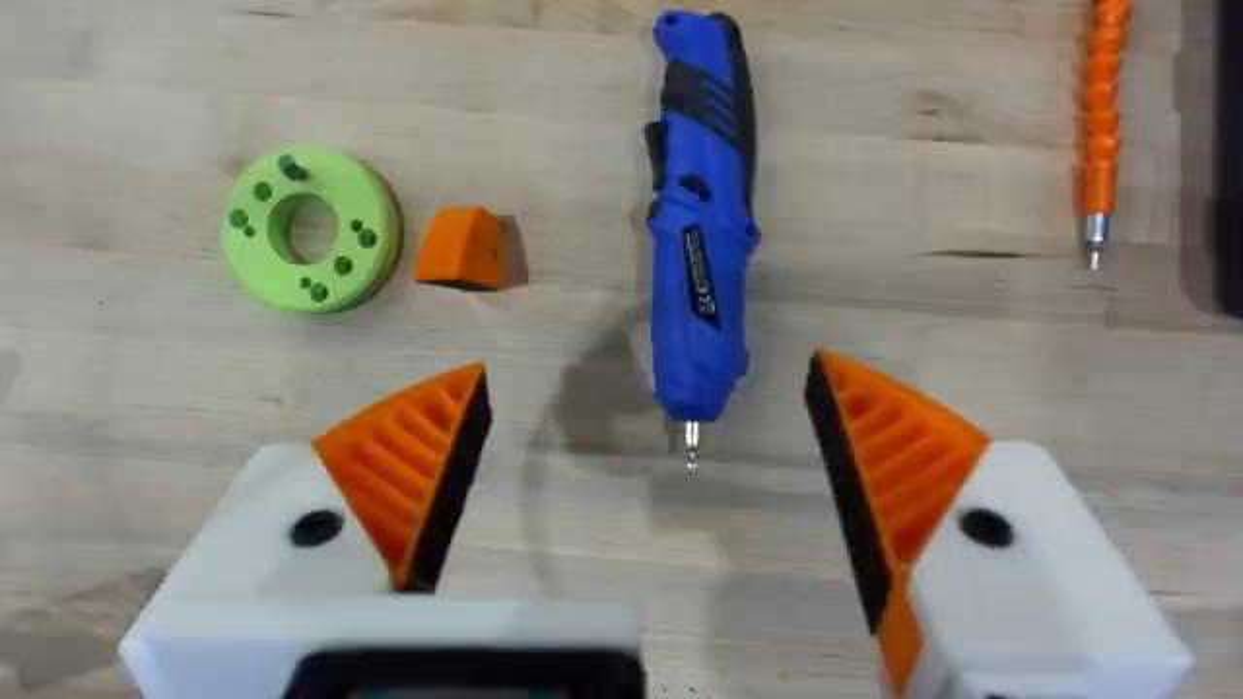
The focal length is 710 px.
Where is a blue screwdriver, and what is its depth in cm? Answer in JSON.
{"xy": [702, 136], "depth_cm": 34.5}
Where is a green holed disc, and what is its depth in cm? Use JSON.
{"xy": [296, 173], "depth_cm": 36.4}
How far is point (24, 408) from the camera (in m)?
0.398
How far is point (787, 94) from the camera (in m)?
0.381
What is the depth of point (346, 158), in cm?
37.0
